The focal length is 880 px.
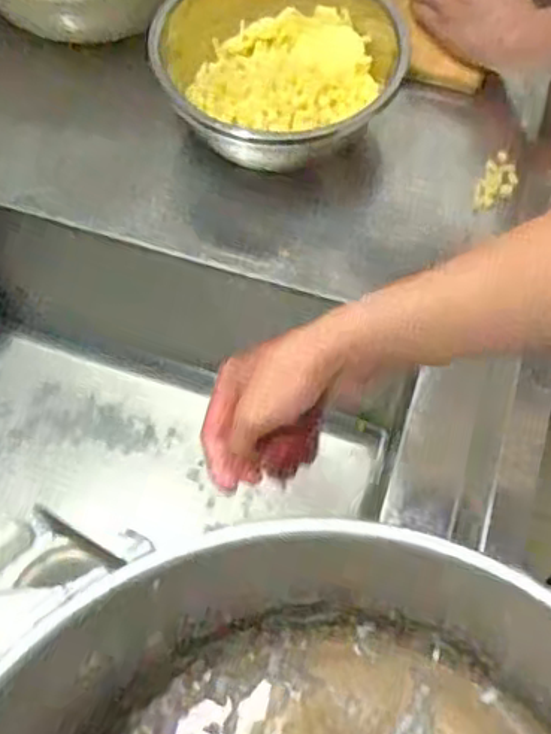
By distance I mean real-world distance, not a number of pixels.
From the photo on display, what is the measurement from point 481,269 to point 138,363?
1.794ft

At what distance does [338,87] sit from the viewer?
0.773 meters

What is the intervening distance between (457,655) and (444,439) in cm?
16.8

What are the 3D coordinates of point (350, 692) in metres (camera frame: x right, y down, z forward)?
(0.047, 0.205, 0.570)

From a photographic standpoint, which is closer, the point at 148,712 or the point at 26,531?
the point at 26,531

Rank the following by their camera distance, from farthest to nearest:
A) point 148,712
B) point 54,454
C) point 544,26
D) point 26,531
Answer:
point 54,454 → point 544,26 → point 148,712 → point 26,531

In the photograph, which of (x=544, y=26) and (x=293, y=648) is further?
(x=544, y=26)

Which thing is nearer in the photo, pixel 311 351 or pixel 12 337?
pixel 311 351

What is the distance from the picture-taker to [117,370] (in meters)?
0.945

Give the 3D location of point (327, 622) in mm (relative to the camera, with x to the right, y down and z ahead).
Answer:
(34, 165, 582)

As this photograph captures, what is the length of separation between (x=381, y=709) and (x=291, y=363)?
227 mm

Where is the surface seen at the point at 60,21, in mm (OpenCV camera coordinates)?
(-195, -313, 778)

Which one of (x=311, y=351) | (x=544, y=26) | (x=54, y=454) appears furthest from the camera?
(x=54, y=454)

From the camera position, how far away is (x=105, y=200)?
777 mm

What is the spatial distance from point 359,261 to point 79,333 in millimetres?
323

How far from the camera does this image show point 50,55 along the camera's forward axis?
829 millimetres

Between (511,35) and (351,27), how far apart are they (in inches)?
5.59

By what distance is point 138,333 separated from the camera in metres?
0.904

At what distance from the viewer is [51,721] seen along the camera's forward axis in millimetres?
569

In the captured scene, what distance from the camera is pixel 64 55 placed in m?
0.830

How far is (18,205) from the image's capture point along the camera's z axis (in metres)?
0.755

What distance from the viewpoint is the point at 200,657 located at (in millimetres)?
582
